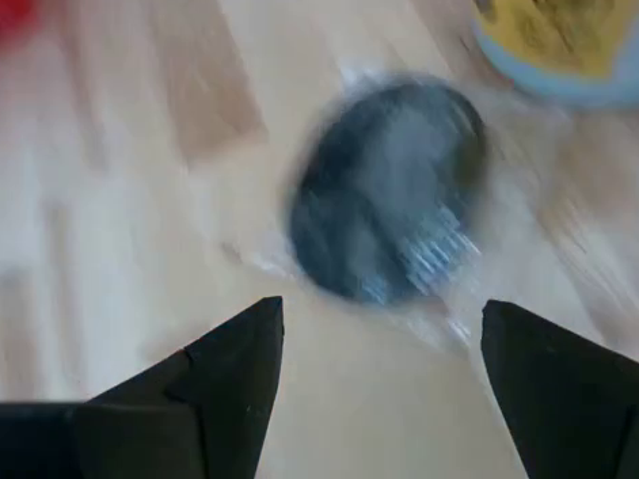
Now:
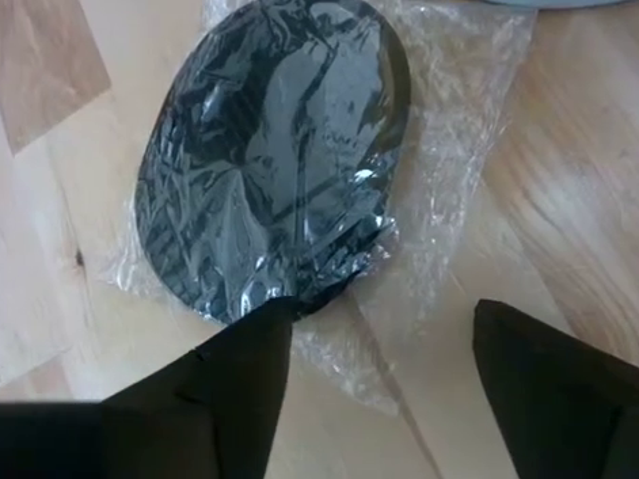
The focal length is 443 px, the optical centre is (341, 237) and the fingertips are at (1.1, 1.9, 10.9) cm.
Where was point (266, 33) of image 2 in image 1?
[387, 107]
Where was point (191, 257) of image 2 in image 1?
[328, 255]
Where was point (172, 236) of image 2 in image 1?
[312, 240]
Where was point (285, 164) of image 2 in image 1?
[396, 195]
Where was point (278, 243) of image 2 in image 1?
[387, 249]
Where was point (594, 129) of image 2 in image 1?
[615, 189]
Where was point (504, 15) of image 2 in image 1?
[553, 113]
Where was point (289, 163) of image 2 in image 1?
[399, 194]
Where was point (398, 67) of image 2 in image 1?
[479, 137]
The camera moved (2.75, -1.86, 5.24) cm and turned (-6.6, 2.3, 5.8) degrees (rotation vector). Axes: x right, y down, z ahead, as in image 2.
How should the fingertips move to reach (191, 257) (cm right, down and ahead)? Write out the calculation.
In image 1: (328, 255)
Lens distortion: small
With the camera's turn undone = (328, 255) rotated by (6.6, -2.3, -5.8) degrees = (309, 206)
Disparity in x = 309 - 191 = 118 px
Pixels from centre = 309 - 341 = -32 px
Depth = (focal length * move right - pixels from centre * move ahead) / disparity = (443 * 2.75 - (-32) * 5.24) / 118 = (1218.25 - (-167.68)) / 118 = 1385.93 / 118 = 11.7 cm
Right of the camera = (x - centre x) * depth / focal length = (191 - 341) * 11.7 / 443 = -4.0 cm
Down from the camera = (y - centre y) * depth / focal length = (257 - 237) * 11.7 / 443 = 0.5 cm
From the fingertips = (right, down, depth) - fingertips = (-4.0, 0.5, 11.7) - (1.1, 1.9, 10.9) = (-5.1, -1.4, 0.8) cm
Is that point where the fingertips would close? no
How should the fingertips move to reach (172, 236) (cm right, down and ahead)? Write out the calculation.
In image 1: (312, 240)
Lens distortion: small
With the camera's turn undone = (312, 240) rotated by (6.6, -2.3, -5.8) degrees = (292, 193)
Disparity in x = 292 - 172 = 120 px
Pixels from centre = 292 - 341 = -49 px
Depth = (focal length * move right - pixels from centre * move ahead) / disparity = (443 * 2.75 - (-49) * 5.24) / 120 = (1218.25 - (-256.76)) / 120 = 1475.01 / 120 = 12.3 cm
Right of the camera = (x - centre x) * depth / focal length = (172 - 341) * 12.3 / 443 = -4.7 cm
Down from the camera = (y - centre y) * depth / focal length = (236 - 237) * 12.3 / 443 = 0.0 cm
From the fingertips = (right, down, depth) - fingertips = (-4.7, 0.0, 12.3) - (1.1, 1.9, 10.9) = (-5.8, -1.9, 1.4) cm
Is that point where the fingertips would close? no
